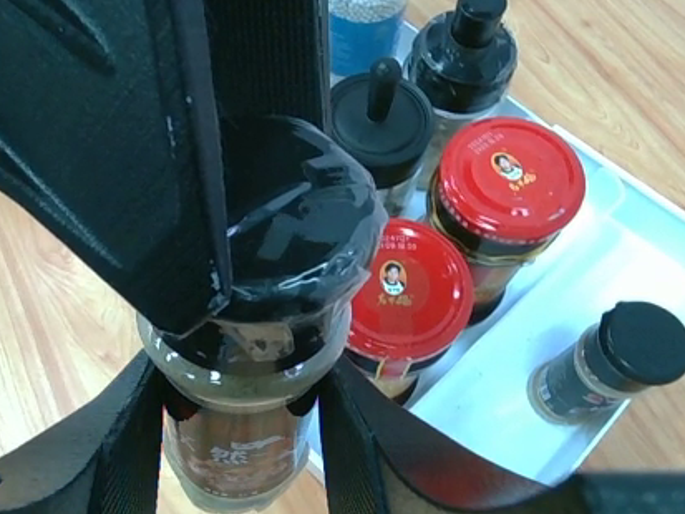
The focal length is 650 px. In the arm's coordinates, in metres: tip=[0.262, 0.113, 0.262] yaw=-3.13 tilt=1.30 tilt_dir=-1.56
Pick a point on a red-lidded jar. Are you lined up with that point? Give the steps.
Red-lidded jar: at (510, 181)
Spot straight below the gripper: (245, 366)
Gap right in the picture ≈ 0.117 m
Gap up in the picture ≈ 0.119 m
Picture right, in the arm's axes = (cos(yaw), sin(yaw)) = (cos(-3.13), sin(-3.13)) = (-1.000, -0.012)
Picture up, in the arm's axes = (-sin(yaw), cos(yaw)) = (0.012, -1.000)
Move = gap right × picture right + gap up × picture up = 0.117 × (-1.000, -0.012) + 0.119 × (0.012, -1.000) = (-0.116, -0.120) m
Target = tip + move = (0.262, 0.113) + (-0.116, -0.120) = (0.146, -0.007) m
Distance to move = √((-0.116)² + (-0.120)²) = 0.167 m
Lined up (within 0.02 m)? 0.167 ≥ 0.02, so no
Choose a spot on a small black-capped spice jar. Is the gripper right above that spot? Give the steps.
Small black-capped spice jar: at (639, 349)
Spot straight below the gripper: (245, 366)
Gap right in the picture ≈ 0.178 m
Gap up in the picture ≈ 0.050 m
Picture right, in the arm's axes = (cos(yaw), sin(yaw)) = (cos(-3.13), sin(-3.13)) = (-1.000, -0.012)
Picture up, in the arm's axes = (-sin(yaw), cos(yaw)) = (0.012, -1.000)
Move = gap right × picture right + gap up × picture up = 0.178 × (-1.000, -0.012) + 0.050 × (0.012, -1.000) = (-0.177, -0.052) m
Target = tip + move = (0.262, 0.113) + (-0.177, -0.052) = (0.085, 0.061) m
Distance to move = √((-0.177)² + (-0.052)²) = 0.184 m
Lined up (within 0.02 m)? 0.184 ≥ 0.02, so no
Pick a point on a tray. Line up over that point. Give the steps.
Tray: at (634, 247)
Spot straight below the gripper: (245, 366)
Gap right in the picture ≈ 0.254 m
Gap up in the picture ≈ 0.154 m
Picture right, in the arm's axes = (cos(yaw), sin(yaw)) = (cos(-3.13), sin(-3.13)) = (-1.000, -0.012)
Picture up, in the arm's axes = (-sin(yaw), cos(yaw)) = (0.012, -1.000)
Move = gap right × picture right + gap up × picture up = 0.254 × (-1.000, -0.012) + 0.154 × (0.012, -1.000) = (-0.252, -0.157) m
Target = tip + move = (0.262, 0.113) + (-0.252, -0.157) = (0.010, -0.044) m
Distance to move = √((-0.252)² + (-0.157)²) = 0.297 m
Lined up to begin with (within 0.02 m)? 0.297 ≥ 0.02, so no
